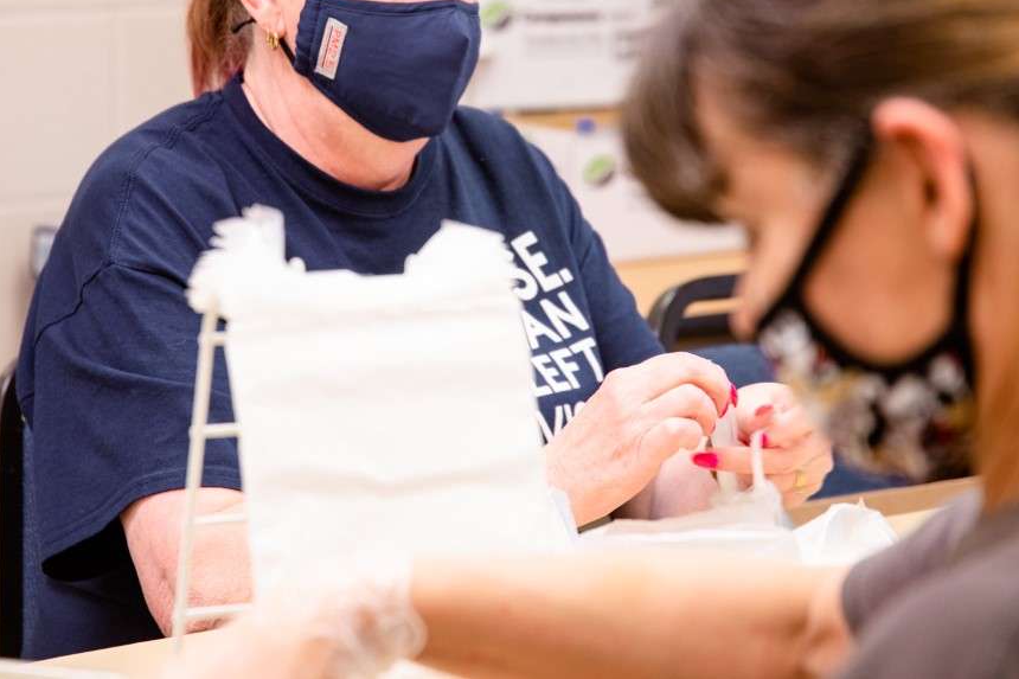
the black patterned face mask located at [866, 390]/the woman with blonde hair located at [350, 193] farther from lens	woman with blonde hair
depth reading for the navy blue face mask located at [388, 58] (m)	1.50
